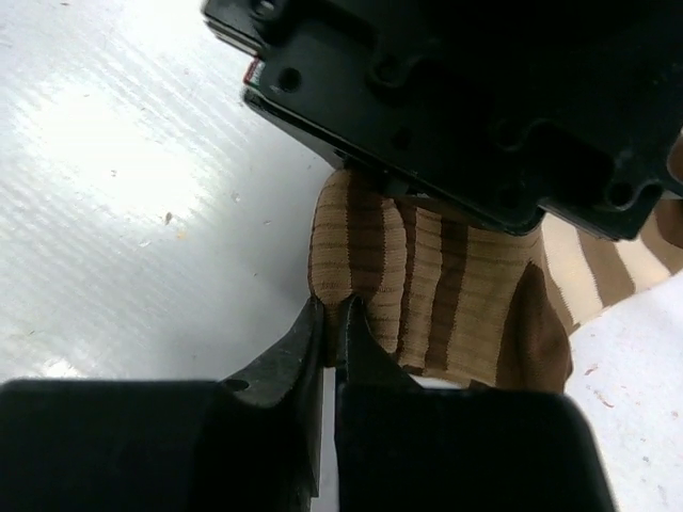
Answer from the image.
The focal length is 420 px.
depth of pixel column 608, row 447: 7.9 in.
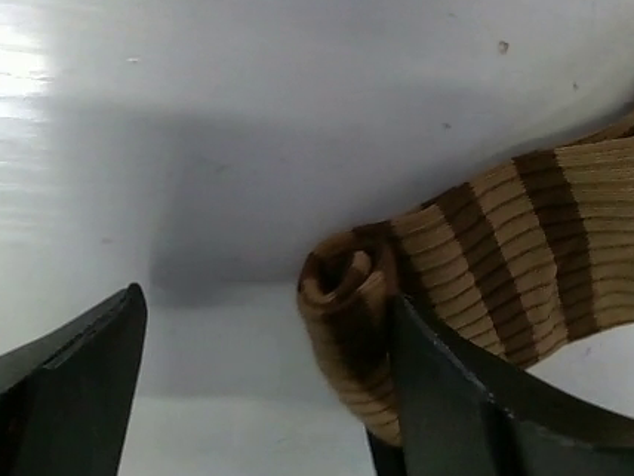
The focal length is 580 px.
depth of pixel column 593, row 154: 6.2 in.
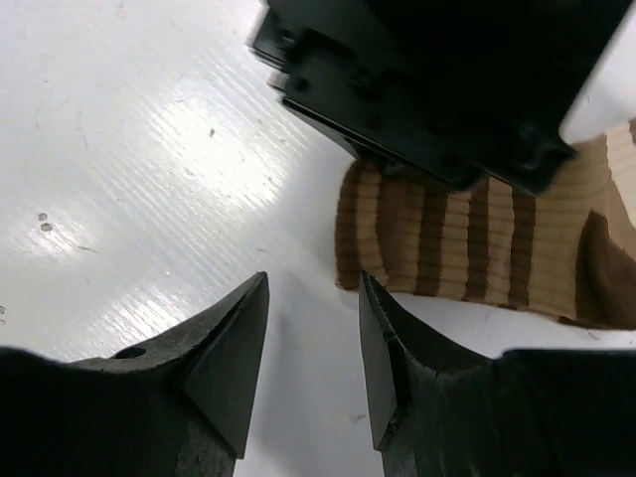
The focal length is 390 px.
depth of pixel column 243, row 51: 7.7 in.
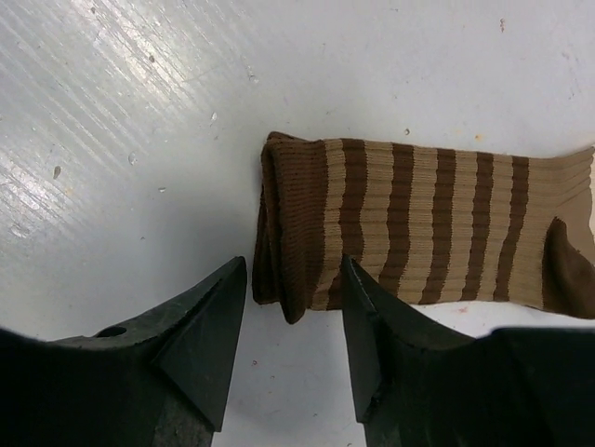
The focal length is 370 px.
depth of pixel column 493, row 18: 6.9 in.
